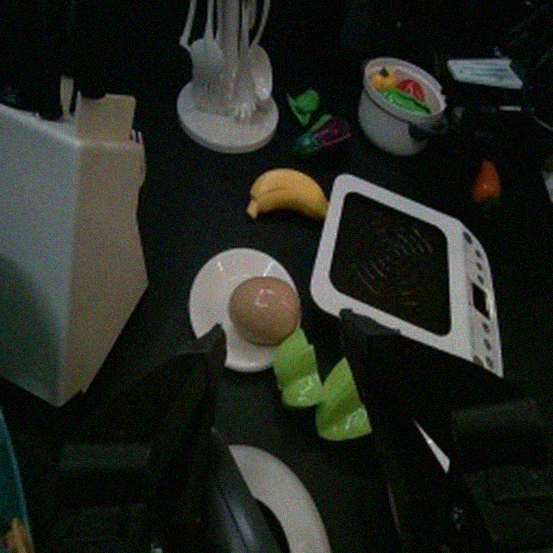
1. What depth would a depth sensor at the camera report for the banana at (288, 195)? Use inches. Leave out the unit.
13.0
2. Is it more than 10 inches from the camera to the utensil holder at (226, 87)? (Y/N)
Y
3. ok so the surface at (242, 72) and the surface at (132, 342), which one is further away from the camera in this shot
surface at (242, 72)
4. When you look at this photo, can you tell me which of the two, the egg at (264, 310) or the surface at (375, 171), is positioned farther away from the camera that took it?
surface at (375, 171)
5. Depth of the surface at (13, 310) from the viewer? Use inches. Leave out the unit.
8.0
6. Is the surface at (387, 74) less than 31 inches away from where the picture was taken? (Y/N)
Y
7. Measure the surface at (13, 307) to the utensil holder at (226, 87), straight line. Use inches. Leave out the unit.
10.4
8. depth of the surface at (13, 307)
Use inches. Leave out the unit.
8.0
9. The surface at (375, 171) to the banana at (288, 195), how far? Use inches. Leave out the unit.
4.8
